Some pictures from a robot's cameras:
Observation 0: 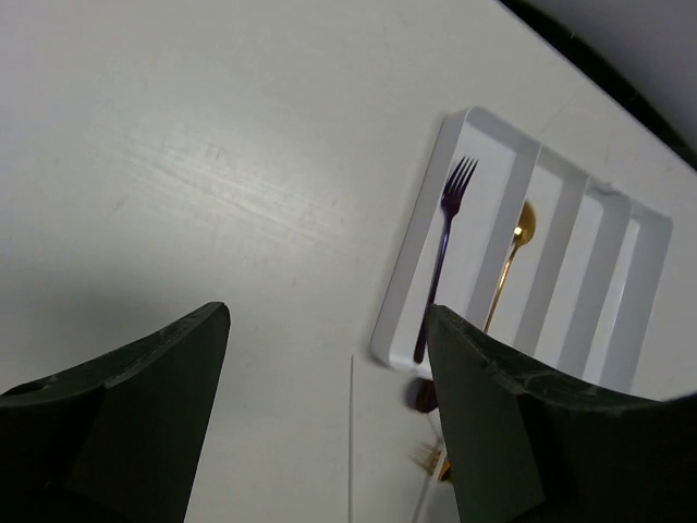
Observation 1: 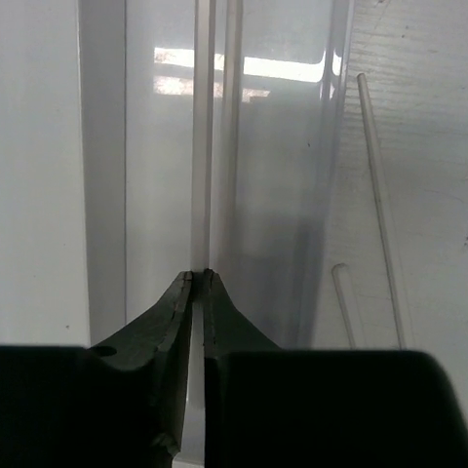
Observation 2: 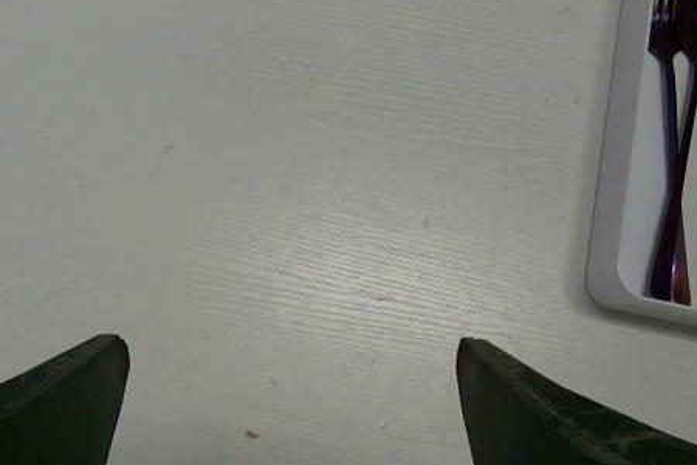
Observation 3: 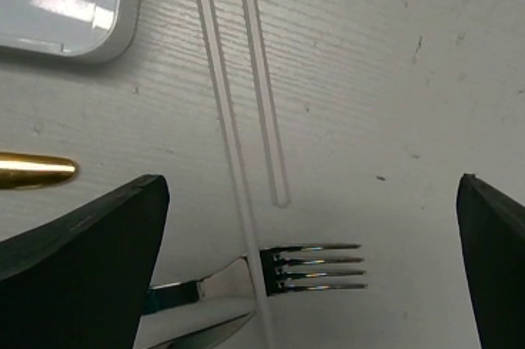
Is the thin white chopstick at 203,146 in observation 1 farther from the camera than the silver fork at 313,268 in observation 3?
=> No
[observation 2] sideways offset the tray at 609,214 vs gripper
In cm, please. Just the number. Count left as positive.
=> -16.9
